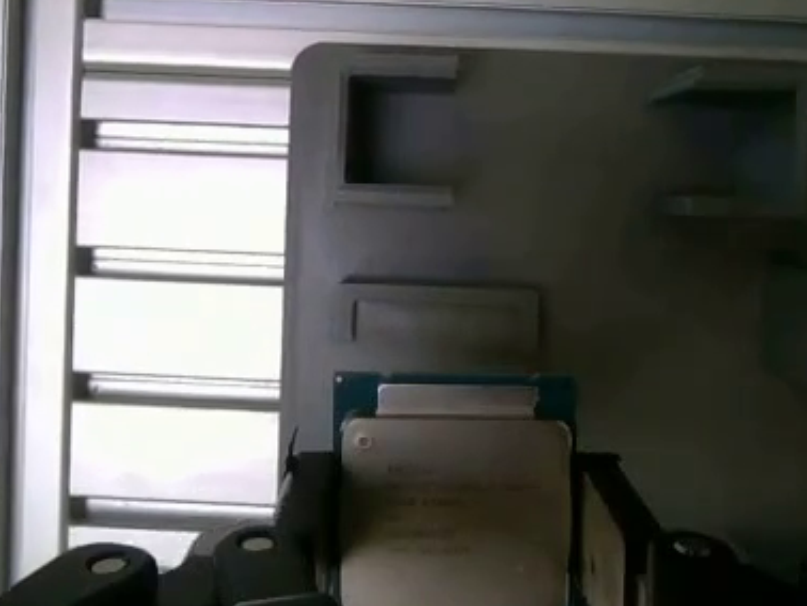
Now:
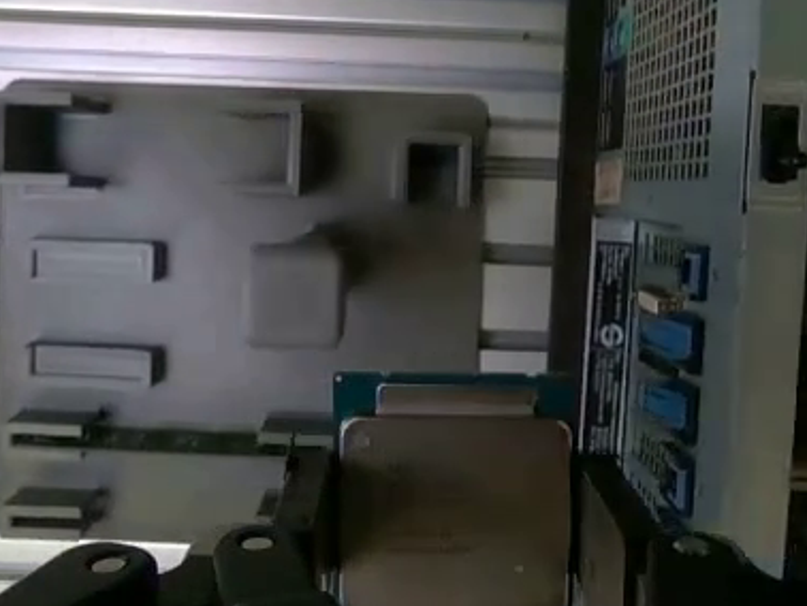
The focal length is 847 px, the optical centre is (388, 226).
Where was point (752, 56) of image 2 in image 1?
out of view
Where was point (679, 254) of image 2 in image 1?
out of view
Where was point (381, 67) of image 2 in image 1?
out of view
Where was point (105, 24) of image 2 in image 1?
out of view
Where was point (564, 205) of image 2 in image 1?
out of view
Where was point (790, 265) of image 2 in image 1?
out of view
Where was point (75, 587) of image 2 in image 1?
on the gripper
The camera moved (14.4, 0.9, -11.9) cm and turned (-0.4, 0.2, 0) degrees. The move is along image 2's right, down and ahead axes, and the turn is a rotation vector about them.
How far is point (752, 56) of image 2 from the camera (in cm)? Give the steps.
In image 1: out of view, so can't triangulate
Estimated depth ≈ 21.2 cm
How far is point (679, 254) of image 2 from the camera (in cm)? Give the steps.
In image 1: out of view, so can't triangulate
Estimated depth ≈ 25.4 cm
